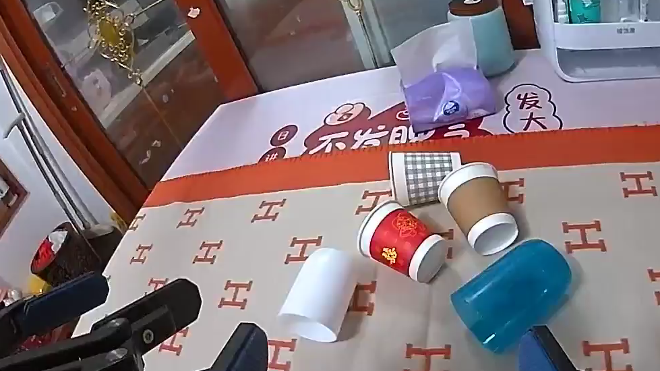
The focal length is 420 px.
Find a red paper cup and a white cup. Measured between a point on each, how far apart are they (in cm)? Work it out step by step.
Red paper cup: pixel (400, 241), depth ≈ 44.8 cm
White cup: pixel (318, 297), depth ≈ 43.2 cm
Difference across the image ≈ 10.5 cm
Depth difference = 44.8 - 43.2 = 1.6 cm
Total distance = √(difference across the image² + depth difference²) = √(10.5² + 1.6²) = 10.6 cm
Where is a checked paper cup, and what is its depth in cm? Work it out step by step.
Position in the image: (423, 177)
Edges: (425, 152), (425, 205)
Size in the image = 205 - 152 = 53 px
Actual size ≈ 6.8 cm
Depth = focal length · actual size / size in the image = 420 · 6.8 / 53 = 53.9 cm
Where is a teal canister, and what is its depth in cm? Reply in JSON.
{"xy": [483, 32], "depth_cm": 66.3}
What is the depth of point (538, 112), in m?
0.631
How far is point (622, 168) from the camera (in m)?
0.503
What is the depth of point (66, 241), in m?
1.271
